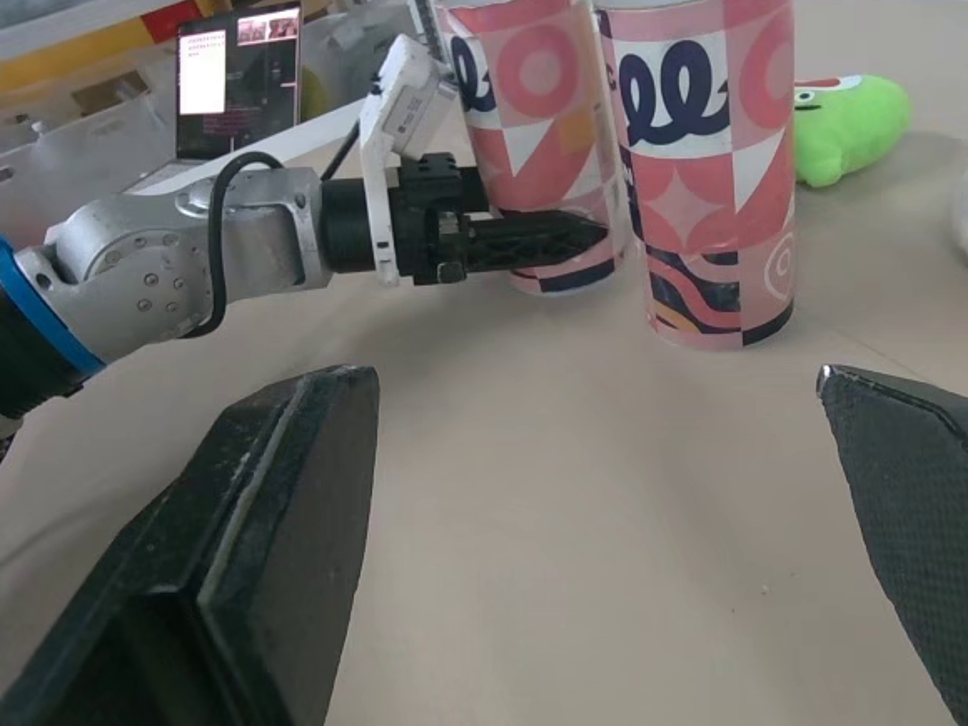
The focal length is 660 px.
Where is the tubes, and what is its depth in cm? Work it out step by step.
Pixel: (711, 142)
Opposite edges: (621, 147), (791, 147)
Apparent span = 791 - 621 = 170 px
True span: about 6.3 cm
Distance = focal length * true span / apparent span = 660 * 6.3 / 170 = 24.5 cm
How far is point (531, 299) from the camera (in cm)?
35.5
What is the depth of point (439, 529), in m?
0.248
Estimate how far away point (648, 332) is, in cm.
30.9
